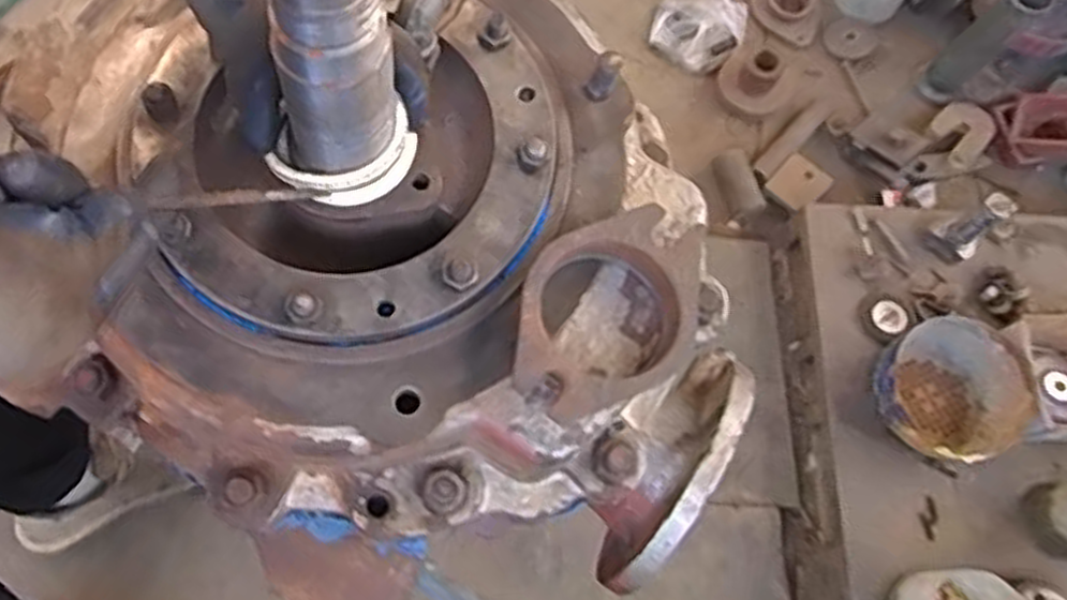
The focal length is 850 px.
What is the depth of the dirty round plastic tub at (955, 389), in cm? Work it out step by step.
Opposite edges: (873, 391), (1036, 391)
Real size ≈ 21.4 cm
Size in pixels = 1036 − 873 = 163 px
Distance = focal length × real size / size in pixels = 850 × 21.4 / 163 = 111.6 cm
